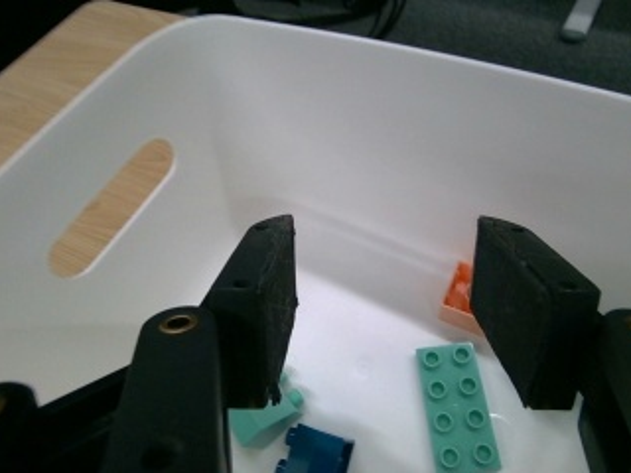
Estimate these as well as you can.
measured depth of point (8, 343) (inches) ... 7
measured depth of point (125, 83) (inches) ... 8
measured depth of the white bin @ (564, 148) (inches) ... 6
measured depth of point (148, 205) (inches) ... 9
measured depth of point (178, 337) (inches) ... 3
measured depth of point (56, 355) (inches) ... 8
